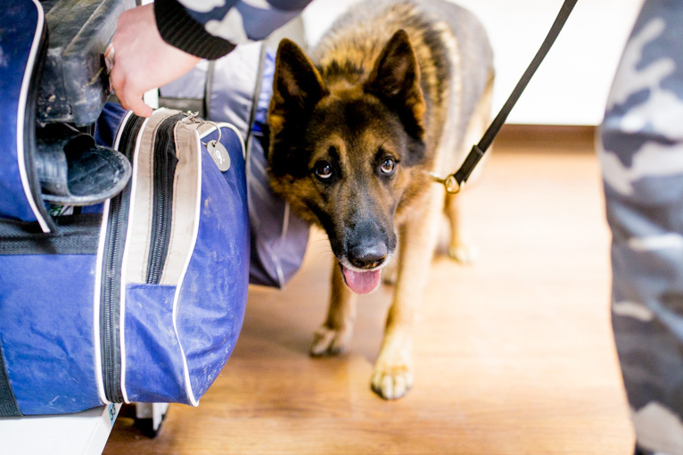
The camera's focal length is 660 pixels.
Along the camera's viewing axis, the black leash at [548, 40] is 102cm out.
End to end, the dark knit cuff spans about 9cm.
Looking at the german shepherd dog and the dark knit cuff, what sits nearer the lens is the dark knit cuff.
